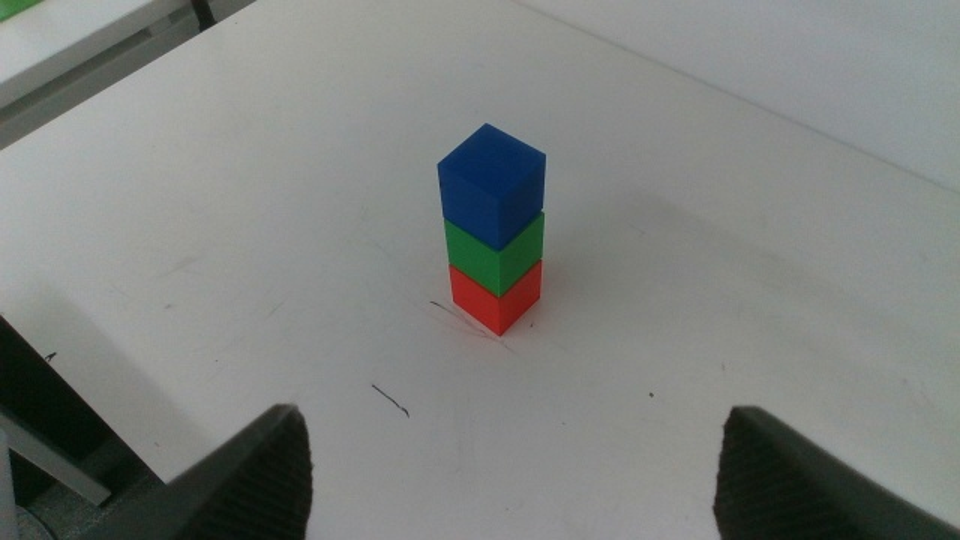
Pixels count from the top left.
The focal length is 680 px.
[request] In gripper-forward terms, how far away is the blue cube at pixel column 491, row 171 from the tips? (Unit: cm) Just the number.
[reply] 31.0
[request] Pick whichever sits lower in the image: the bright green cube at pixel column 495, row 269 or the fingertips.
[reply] the fingertips
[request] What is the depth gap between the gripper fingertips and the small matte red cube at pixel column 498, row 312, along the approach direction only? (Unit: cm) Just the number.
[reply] 35.7
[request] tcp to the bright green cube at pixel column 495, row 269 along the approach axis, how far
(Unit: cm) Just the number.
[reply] 32.8
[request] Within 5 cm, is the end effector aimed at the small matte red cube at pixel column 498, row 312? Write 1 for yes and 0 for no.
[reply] 0
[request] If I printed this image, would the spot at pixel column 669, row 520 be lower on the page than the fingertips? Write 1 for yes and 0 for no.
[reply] 1
